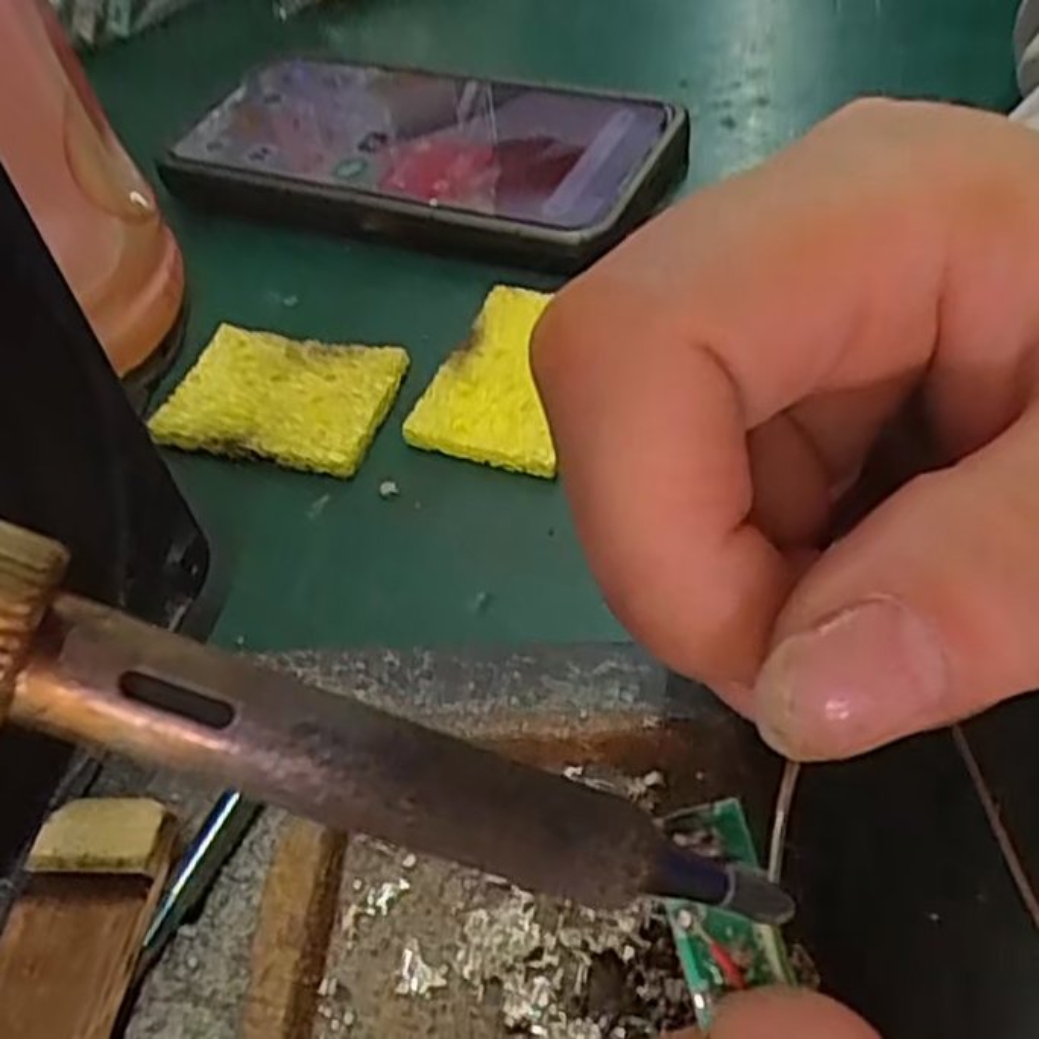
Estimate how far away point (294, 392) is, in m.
0.254
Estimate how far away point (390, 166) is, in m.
0.307
